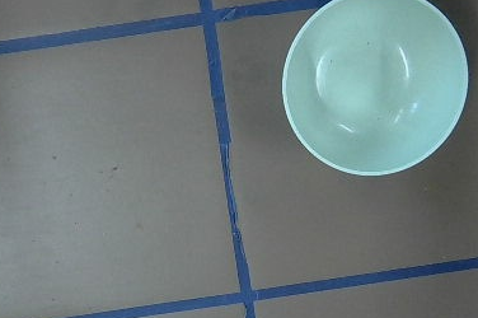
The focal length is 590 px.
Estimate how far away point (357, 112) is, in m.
0.486
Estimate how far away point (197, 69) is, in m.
0.478
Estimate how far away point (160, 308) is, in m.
0.522
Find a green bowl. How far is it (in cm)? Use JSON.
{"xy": [376, 69], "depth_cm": 48.0}
